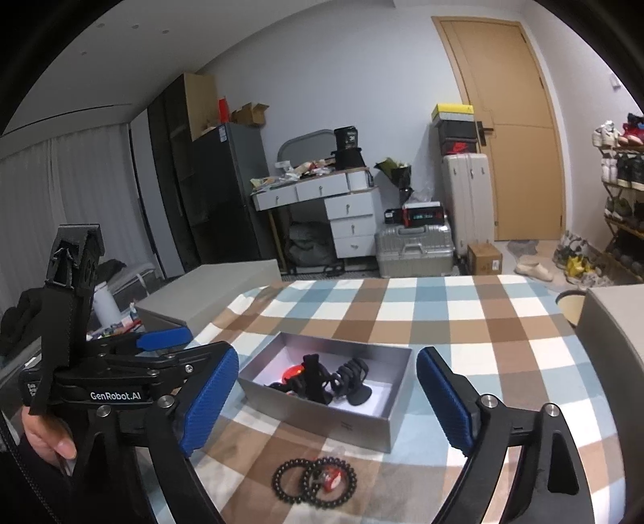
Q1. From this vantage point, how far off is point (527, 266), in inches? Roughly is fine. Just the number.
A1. 46

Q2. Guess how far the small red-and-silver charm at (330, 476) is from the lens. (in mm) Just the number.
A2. 167

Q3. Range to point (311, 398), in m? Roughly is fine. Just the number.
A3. 0.25

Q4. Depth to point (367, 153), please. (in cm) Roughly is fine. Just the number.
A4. 185

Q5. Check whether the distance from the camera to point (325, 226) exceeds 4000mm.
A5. no

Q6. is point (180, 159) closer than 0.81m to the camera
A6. no

